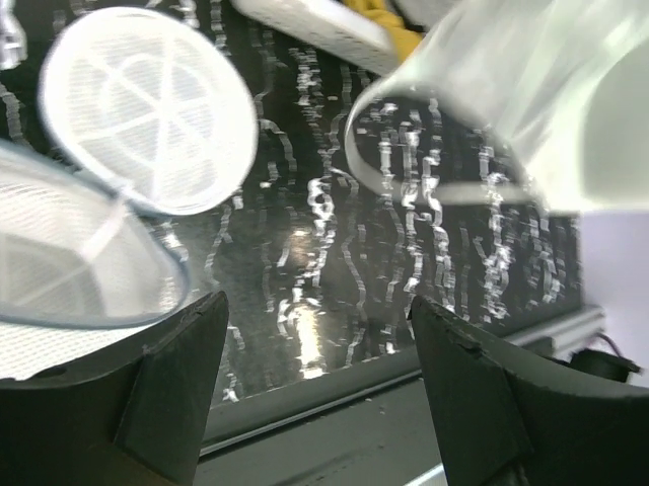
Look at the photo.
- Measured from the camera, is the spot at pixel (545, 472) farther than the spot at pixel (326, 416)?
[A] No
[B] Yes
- A
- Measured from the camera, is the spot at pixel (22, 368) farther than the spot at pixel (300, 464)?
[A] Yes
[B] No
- B
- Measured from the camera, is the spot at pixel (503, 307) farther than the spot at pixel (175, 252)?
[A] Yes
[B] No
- A
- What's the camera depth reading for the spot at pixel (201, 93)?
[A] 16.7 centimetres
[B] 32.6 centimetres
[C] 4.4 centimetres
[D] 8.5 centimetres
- B
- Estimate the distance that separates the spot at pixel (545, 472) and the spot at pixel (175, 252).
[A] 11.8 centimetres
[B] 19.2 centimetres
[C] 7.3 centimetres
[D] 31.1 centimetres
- D
